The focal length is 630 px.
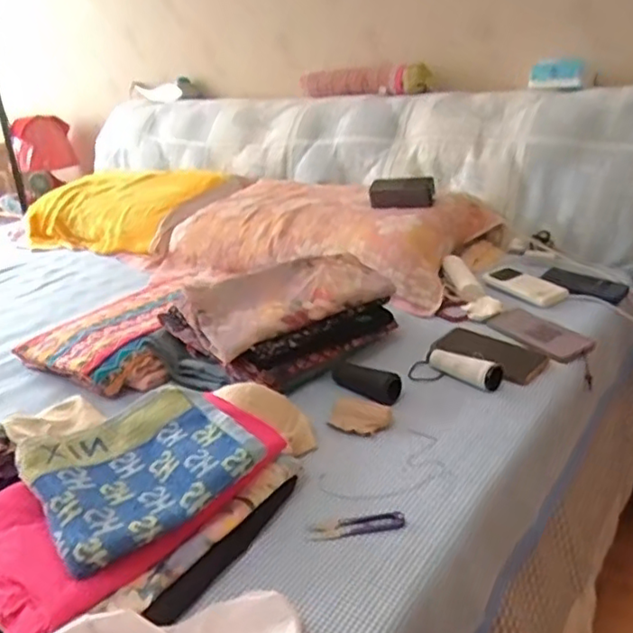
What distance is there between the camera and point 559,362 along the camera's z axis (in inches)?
36.29

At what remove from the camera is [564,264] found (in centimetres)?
120.6

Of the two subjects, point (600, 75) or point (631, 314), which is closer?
point (631, 314)

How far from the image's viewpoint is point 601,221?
4.171 ft

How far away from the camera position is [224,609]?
543 mm

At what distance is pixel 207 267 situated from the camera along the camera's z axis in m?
1.391

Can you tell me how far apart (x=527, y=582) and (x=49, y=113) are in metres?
2.487

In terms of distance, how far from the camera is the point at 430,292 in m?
1.120

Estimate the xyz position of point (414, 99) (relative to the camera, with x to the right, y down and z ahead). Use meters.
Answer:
(0.233, -0.516, 1.486)

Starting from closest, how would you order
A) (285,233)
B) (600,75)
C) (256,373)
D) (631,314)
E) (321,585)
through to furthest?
(321,585)
(256,373)
(631,314)
(285,233)
(600,75)

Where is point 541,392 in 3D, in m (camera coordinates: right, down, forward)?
(0.316, 0.107, 0.878)

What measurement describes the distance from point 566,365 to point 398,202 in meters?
0.505

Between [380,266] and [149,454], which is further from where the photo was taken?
[380,266]

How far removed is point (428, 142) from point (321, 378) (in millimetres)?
819

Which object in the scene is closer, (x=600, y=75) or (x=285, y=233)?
(x=285, y=233)

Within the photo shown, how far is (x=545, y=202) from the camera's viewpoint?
4.319 ft

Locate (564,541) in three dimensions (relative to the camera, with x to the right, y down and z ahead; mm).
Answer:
(346, 314, 872)

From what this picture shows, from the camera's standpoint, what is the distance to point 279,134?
5.550 feet

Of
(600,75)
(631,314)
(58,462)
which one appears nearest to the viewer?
(58,462)

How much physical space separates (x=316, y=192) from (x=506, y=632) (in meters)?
0.978

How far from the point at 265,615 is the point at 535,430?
463 mm

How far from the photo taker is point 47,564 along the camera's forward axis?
57.4cm

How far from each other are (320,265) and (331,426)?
0.305 meters
